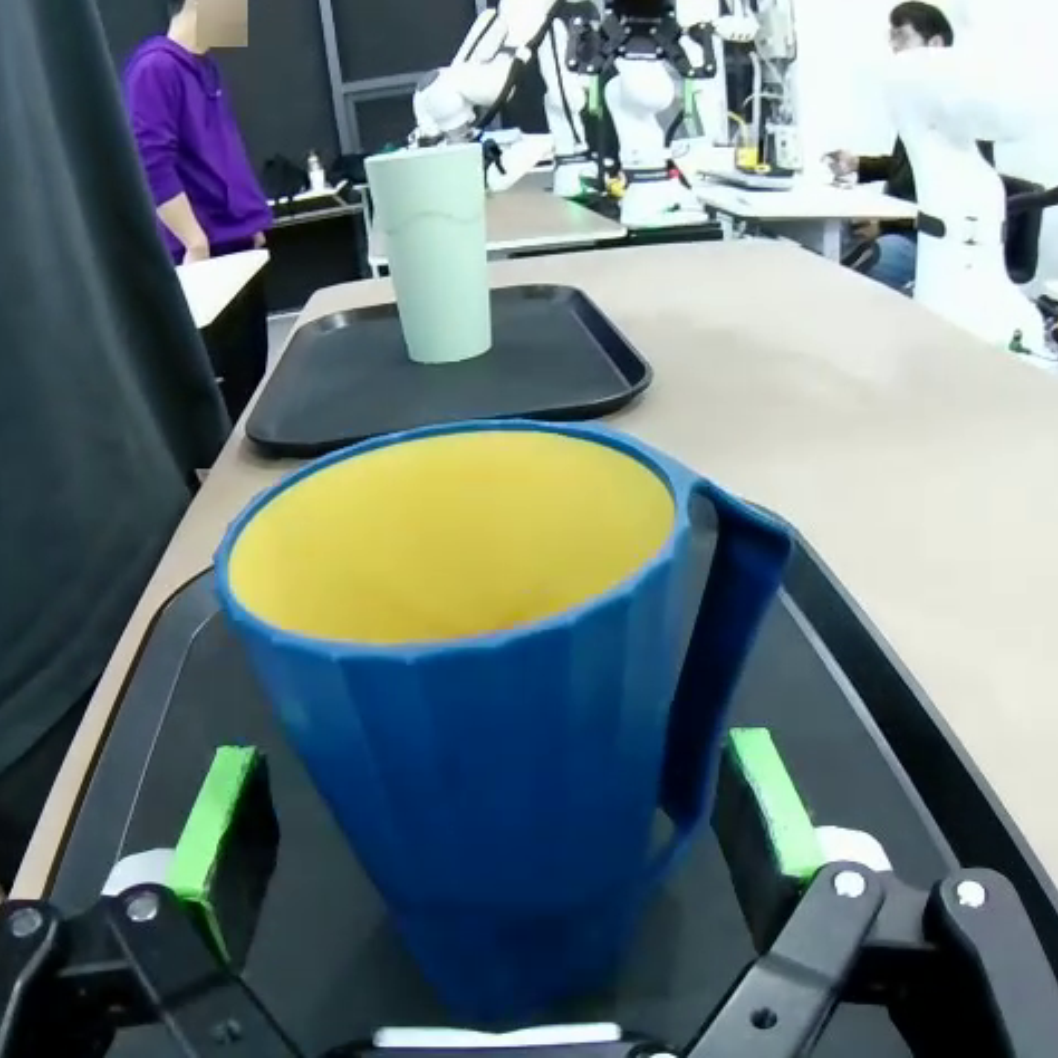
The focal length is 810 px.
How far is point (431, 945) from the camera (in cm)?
14.6
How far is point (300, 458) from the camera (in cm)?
46.8
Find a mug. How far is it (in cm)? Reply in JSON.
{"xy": [476, 701], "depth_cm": 10.3}
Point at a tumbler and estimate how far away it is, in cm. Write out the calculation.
Position in the image: (434, 253)
Edges: (386, 258), (486, 249)
Size in the image = √((486 - 386)² + (258 - 249)²) = 100 px
True size ≈ 7.4 cm
Distance = focal length · true size / size in the image = 810 · 7.4 / 100 = 59.9 cm
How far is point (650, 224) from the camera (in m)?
1.775
